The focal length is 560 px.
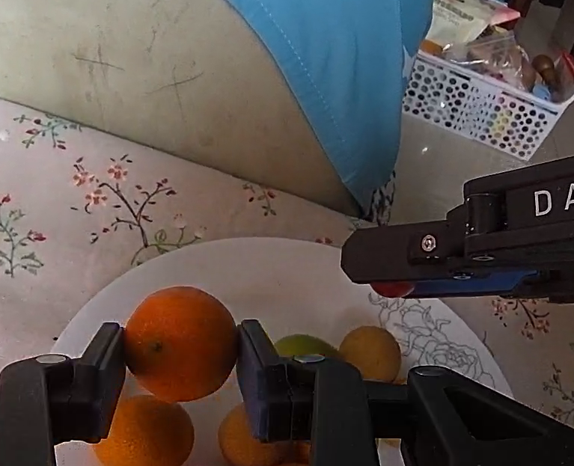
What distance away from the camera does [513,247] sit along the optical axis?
12.3cm

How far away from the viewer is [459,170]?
1180 mm

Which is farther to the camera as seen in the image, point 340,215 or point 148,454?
point 340,215

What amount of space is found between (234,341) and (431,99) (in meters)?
1.11

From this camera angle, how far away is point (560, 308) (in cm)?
30.8

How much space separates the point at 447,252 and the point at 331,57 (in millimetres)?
141

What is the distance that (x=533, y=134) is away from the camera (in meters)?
1.13

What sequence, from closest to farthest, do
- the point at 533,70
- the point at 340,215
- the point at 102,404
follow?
the point at 102,404 < the point at 340,215 < the point at 533,70

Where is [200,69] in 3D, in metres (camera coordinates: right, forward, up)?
(-0.044, 0.282, 0.085)

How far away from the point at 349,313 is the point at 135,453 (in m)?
0.12

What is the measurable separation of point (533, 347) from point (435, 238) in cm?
16.5

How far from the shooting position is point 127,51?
283mm

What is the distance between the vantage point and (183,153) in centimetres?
31.6

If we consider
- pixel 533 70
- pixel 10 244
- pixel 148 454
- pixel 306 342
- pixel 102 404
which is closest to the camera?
pixel 102 404

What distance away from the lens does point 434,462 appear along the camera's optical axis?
0.258 ft

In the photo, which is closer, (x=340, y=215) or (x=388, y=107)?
(x=388, y=107)

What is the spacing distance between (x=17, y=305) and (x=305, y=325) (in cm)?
12.9

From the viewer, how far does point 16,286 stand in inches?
9.06

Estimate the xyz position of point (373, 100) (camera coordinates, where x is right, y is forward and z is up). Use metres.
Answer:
(0.045, 0.275, 0.066)

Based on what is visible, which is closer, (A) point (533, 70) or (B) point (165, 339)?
(B) point (165, 339)

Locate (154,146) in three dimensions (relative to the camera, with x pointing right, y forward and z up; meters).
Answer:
(-0.077, 0.317, 0.050)

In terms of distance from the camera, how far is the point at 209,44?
0.888ft

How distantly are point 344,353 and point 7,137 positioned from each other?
0.22 m
